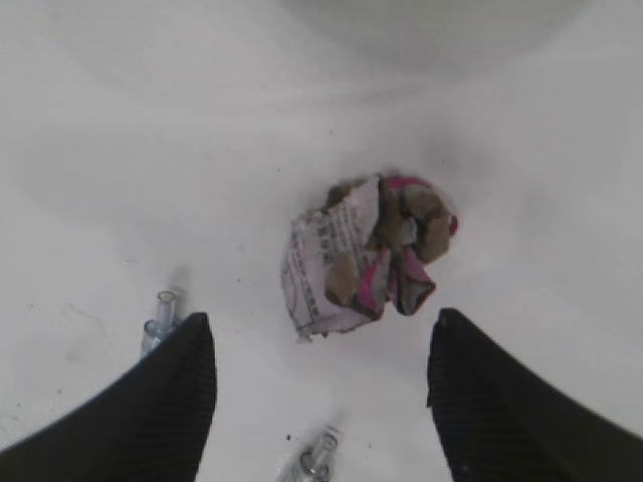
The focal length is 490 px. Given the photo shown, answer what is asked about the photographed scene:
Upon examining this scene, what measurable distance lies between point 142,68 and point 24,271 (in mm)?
81

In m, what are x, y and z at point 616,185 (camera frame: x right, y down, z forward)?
(0.079, -0.010, 0.134)

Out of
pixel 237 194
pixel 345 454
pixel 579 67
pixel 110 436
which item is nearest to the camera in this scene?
pixel 110 436

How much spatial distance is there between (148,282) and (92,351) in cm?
3.6

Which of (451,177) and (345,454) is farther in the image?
(345,454)

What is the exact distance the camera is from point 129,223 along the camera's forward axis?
0.511 ft

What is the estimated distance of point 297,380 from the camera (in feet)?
0.543

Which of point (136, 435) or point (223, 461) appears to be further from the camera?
point (223, 461)

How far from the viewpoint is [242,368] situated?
6.57 inches

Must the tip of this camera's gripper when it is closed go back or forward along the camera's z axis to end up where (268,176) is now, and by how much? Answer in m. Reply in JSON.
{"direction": "forward", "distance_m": 0.025}

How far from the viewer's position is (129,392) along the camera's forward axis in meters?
0.082

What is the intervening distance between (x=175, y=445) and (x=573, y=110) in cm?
12.2

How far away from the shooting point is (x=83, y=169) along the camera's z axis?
15.2 centimetres

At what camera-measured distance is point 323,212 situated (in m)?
0.142

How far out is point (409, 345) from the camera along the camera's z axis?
157mm

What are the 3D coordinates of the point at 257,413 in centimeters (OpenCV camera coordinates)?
(-2.3, 6.6, 17.1)

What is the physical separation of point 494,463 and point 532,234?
0.077 metres

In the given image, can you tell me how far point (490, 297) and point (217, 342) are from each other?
8.9 centimetres

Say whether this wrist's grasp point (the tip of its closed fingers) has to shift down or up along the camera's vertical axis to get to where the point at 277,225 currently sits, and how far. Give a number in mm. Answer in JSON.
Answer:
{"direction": "up", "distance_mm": 25}

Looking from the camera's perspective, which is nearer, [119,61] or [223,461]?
[119,61]

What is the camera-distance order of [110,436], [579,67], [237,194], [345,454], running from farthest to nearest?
[345,454], [237,194], [579,67], [110,436]

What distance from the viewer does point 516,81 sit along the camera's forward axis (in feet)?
0.425

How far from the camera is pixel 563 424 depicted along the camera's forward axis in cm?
7.2

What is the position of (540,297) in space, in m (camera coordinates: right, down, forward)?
(0.064, 0.022, 0.147)

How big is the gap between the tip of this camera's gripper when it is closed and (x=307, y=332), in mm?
22

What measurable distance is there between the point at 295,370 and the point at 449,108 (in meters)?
0.096

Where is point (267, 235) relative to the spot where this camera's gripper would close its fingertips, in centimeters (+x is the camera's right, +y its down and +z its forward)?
(-1.6, -2.1, 3.0)
